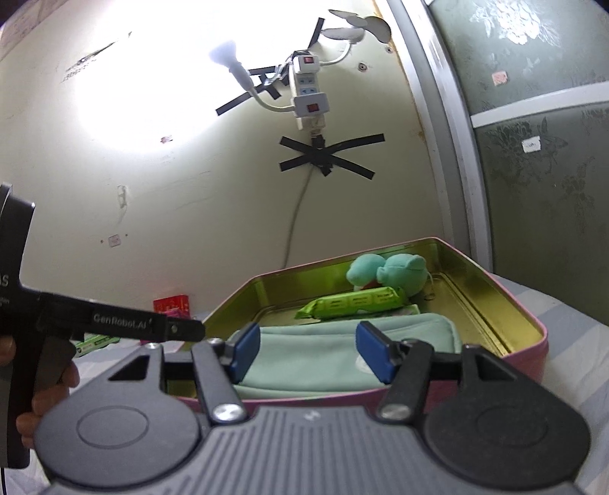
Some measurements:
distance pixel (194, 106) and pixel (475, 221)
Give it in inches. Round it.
approximately 25 inches
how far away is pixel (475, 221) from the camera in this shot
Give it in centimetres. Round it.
approximately 50 centimetres
